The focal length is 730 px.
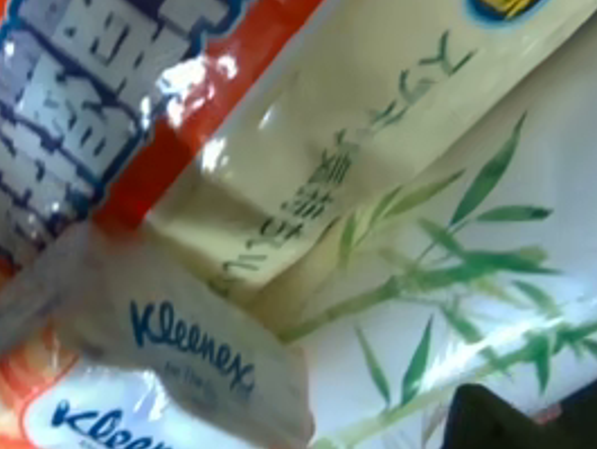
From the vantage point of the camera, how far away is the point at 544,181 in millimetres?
127

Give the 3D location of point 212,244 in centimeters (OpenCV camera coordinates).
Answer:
(-1.4, 0.3, 12.1)

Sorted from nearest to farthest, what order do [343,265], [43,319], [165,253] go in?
[43,319] < [165,253] < [343,265]

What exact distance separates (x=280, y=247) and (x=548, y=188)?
0.044 metres

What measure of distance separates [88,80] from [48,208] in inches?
1.08

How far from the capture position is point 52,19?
0.321ft

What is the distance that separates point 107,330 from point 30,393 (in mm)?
15

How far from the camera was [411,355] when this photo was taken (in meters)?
0.138

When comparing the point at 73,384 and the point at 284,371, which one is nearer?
the point at 73,384

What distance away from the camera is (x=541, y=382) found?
141mm

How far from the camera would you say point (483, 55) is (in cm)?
10.6

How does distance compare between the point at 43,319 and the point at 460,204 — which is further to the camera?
the point at 460,204

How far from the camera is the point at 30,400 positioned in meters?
0.102

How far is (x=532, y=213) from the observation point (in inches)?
5.05

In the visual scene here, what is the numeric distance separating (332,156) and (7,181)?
54 mm

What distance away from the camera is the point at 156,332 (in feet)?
0.355

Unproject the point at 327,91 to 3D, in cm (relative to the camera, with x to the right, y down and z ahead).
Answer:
(0.4, -1.9, 10.5)

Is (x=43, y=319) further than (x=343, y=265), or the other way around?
(x=343, y=265)

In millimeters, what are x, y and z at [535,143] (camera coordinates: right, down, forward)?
(37, -13, 127)

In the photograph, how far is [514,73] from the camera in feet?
0.366

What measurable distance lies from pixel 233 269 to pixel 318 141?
0.029 meters

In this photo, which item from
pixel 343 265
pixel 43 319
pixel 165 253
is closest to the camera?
pixel 43 319
